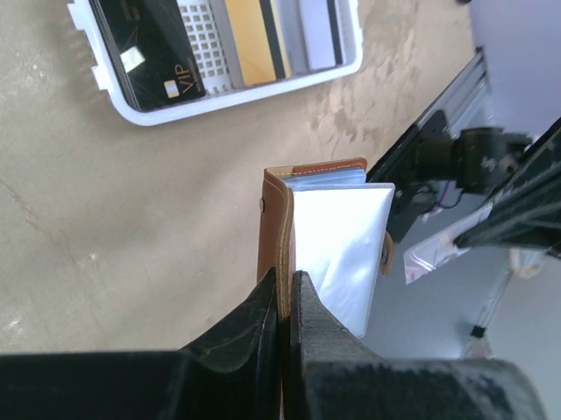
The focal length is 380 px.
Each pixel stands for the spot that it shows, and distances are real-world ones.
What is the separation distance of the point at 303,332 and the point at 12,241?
0.253 meters

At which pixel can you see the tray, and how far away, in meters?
[222,95], 0.302 meters

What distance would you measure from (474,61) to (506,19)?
8.1cm

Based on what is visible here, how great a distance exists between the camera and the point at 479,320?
82.0 centimetres

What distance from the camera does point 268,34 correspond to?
33.2 centimetres

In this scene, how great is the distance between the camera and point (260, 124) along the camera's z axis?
1.242 feet

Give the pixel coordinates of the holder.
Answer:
(273, 223)

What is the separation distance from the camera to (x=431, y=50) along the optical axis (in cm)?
57.5

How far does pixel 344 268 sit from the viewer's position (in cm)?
19.2

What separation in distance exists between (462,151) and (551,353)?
2483 mm

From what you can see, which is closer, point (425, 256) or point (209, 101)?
point (425, 256)

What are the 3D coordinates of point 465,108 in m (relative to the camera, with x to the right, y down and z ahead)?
(0.336, -0.186, 0.659)

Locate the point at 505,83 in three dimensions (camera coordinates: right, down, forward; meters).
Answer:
(0.434, -0.245, 0.692)

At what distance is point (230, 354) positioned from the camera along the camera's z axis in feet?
0.230

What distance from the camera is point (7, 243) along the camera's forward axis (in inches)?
10.12

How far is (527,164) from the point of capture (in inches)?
8.06

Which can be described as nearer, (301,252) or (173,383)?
(173,383)

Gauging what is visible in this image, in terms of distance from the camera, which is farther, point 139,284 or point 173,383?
point 139,284

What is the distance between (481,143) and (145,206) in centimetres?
39.6
